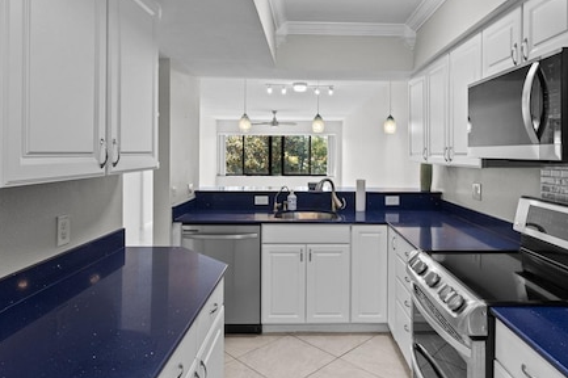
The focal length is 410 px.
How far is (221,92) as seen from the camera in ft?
21.8

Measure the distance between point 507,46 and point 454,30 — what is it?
0.62 m

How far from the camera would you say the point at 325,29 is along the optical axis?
127 inches

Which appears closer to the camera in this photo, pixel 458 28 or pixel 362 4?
pixel 458 28

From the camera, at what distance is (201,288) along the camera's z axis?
169cm

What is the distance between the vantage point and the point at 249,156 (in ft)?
38.6

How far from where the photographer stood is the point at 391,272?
313cm

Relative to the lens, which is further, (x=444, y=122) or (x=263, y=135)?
(x=263, y=135)

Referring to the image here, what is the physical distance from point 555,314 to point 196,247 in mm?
2555

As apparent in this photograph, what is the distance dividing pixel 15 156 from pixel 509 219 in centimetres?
252

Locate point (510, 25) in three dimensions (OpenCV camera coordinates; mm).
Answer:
(1070, -769, 1828)

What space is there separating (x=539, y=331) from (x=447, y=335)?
46cm

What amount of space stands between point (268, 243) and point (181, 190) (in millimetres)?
907

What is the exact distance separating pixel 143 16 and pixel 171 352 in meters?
1.42

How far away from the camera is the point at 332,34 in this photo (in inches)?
128

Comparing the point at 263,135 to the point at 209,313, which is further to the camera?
the point at 263,135

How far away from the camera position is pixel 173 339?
4.03 feet

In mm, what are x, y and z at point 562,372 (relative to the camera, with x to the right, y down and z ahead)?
(723, 474, 1048)

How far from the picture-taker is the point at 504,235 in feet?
8.29

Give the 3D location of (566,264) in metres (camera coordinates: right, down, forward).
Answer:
(1.23, 0.33, 1.73)

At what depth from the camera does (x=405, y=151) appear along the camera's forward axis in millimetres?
5030

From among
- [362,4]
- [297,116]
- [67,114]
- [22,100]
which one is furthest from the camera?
[297,116]

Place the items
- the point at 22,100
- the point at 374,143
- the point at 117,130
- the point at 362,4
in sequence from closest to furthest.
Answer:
the point at 22,100 → the point at 117,130 → the point at 362,4 → the point at 374,143
